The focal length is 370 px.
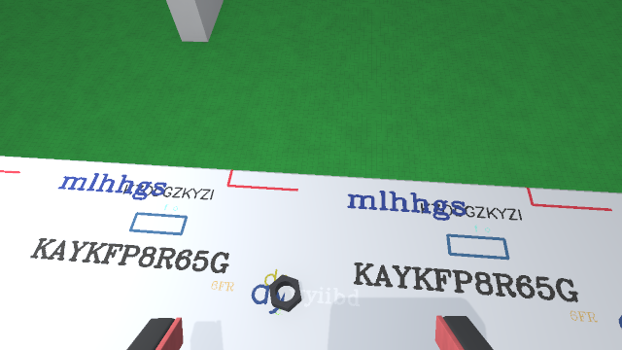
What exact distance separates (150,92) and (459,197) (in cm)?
136.8

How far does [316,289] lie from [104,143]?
126.7 cm

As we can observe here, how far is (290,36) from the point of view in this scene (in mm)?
1520

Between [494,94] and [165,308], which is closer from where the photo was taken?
[165,308]

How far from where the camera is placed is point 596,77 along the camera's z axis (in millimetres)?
1338

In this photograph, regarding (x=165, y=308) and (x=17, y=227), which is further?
(x=17, y=227)

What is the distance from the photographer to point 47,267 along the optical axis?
21.7 cm

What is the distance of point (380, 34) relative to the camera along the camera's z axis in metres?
1.508

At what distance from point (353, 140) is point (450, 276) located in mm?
1027

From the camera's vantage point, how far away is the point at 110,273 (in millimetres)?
214

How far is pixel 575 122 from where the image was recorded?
123.0 cm

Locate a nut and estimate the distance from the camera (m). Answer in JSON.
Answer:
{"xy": [277, 286], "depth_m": 0.200}

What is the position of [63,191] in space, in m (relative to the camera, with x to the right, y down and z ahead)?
(-0.166, 0.011, 0.246)

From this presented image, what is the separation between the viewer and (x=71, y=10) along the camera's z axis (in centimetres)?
167.1

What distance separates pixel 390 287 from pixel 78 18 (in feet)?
6.374

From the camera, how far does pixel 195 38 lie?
1.501 metres

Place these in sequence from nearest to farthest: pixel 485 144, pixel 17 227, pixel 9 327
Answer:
pixel 9 327, pixel 17 227, pixel 485 144

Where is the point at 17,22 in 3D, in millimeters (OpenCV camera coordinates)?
(-1306, -676, 1632)
